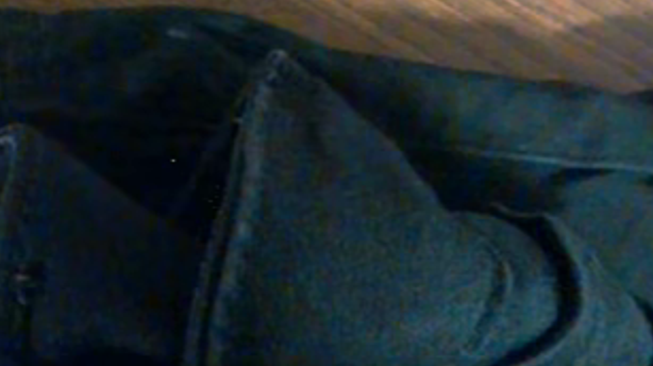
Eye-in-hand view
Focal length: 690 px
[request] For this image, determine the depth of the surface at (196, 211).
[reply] 15.4cm
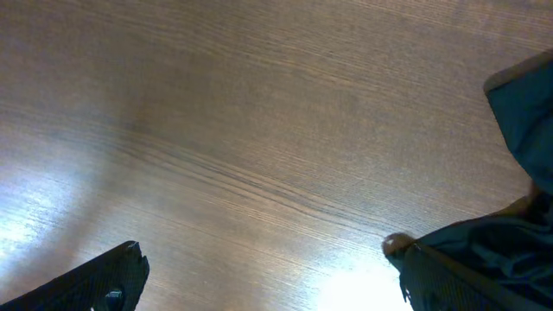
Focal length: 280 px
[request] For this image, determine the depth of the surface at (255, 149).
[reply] 37.5cm
